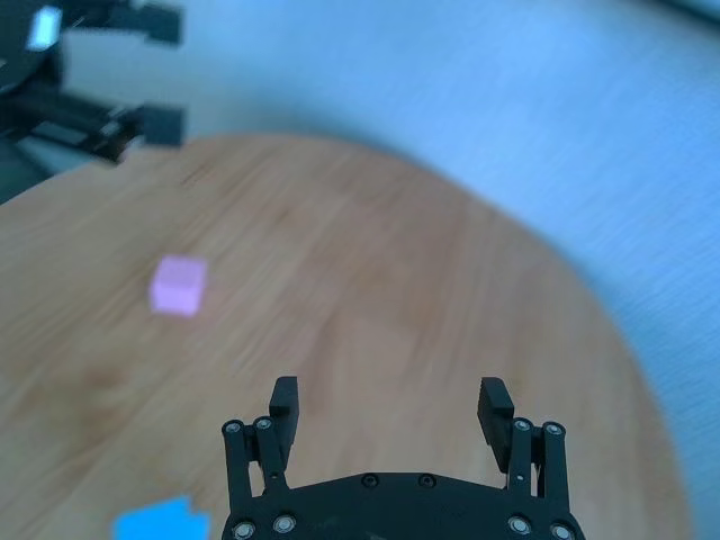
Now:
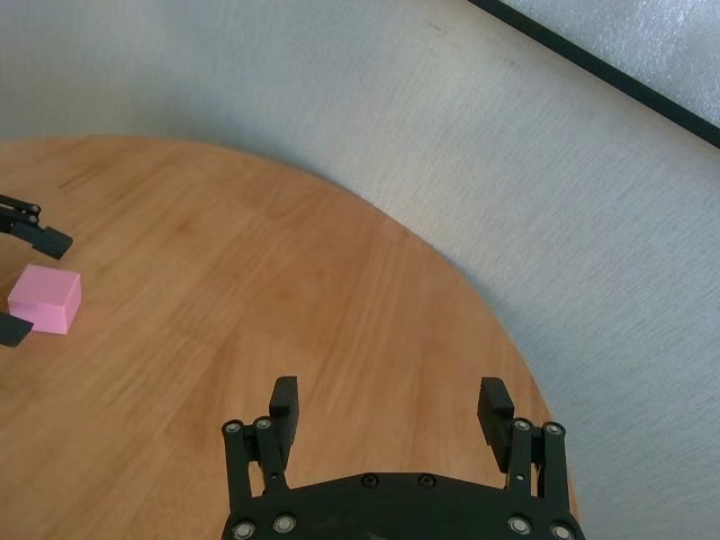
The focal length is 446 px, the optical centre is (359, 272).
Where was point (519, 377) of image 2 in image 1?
[618, 356]
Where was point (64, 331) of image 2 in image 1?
[194, 311]
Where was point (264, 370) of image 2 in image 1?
[364, 347]
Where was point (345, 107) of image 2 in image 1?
[430, 87]
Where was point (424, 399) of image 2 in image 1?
[518, 376]
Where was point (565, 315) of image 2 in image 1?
[671, 291]
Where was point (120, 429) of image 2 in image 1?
[244, 397]
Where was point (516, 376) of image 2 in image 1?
[616, 354]
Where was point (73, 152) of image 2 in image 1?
[186, 153]
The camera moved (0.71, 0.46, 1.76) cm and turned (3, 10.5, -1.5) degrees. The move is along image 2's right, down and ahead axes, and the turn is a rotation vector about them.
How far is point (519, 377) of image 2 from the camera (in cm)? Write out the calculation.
Match in image 1: (618, 356)
Lens distortion: small
With the camera's turn undone = (618, 356) rotated by (-3, -10.5, 1.5) degrees = (518, 378)
Shift in x = 518 - 519 = -1 px, too small to triangulate
Depth ≈ 43.0 cm
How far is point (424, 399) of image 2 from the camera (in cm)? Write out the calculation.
Match in image 1: (518, 376)
Lens distortion: small
With the camera's turn undone = (518, 376) rotated by (-3, -10.5, 1.5) degrees = (429, 399)
Shift in x = 429 - 424 = 5 px, too small to triangulate
Depth ≈ 36.8 cm
